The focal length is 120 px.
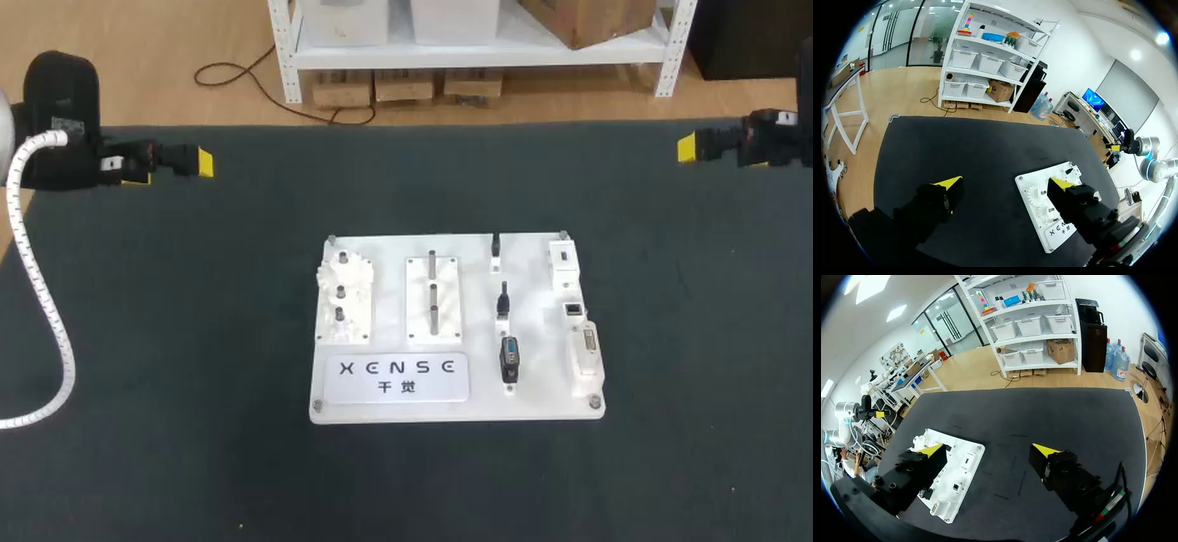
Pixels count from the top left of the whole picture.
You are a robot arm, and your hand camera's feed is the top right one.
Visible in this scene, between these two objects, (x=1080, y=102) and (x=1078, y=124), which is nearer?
(x=1080, y=102)

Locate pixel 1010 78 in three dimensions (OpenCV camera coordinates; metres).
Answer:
(0.078, -0.755, 1.417)

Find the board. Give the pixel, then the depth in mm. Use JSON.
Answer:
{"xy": [1036, 192], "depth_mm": 264}

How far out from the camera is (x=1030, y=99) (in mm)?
1847

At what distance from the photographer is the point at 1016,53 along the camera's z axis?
1.164 meters

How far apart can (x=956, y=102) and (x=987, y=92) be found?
1.608 feet

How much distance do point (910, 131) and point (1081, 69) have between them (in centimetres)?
308.2

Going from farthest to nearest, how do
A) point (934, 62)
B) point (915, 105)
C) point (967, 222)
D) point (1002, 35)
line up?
point (934, 62) → point (915, 105) → point (1002, 35) → point (967, 222)

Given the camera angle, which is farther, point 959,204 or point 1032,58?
point 1032,58

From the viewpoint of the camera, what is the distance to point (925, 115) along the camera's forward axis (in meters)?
1.146

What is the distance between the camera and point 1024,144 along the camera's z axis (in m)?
0.416

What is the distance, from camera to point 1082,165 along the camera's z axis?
19.56 inches

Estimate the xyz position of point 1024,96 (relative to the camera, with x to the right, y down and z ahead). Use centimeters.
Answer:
(29.9, -62.9, 178.2)

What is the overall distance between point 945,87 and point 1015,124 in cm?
120.9

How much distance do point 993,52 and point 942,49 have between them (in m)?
1.711

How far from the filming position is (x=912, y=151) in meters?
0.222

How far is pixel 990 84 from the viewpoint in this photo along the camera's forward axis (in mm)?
1578

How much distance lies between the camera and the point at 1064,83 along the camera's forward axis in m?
2.243
